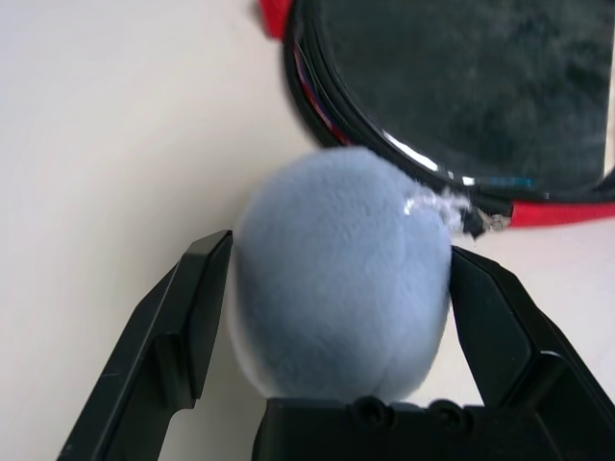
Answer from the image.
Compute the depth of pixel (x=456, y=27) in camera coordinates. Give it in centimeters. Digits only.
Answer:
18.2
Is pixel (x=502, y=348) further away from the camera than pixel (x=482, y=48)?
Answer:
no
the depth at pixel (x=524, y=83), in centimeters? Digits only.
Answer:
17.6
